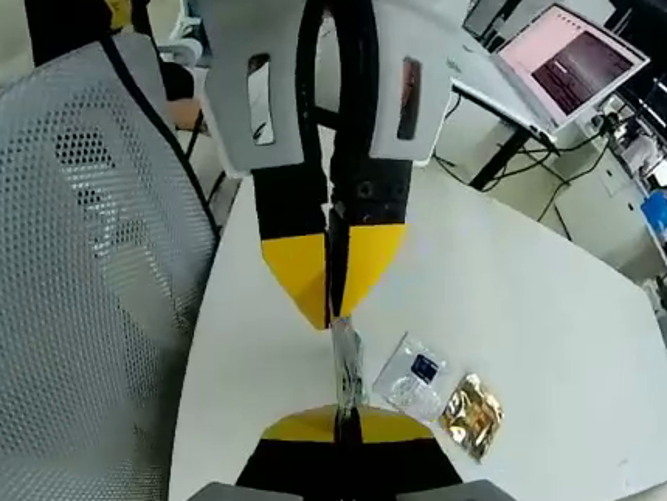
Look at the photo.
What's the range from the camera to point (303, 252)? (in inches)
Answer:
4.1 inches.
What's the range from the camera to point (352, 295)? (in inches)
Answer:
4.8 inches.
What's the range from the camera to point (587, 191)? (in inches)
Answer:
82.5 inches.
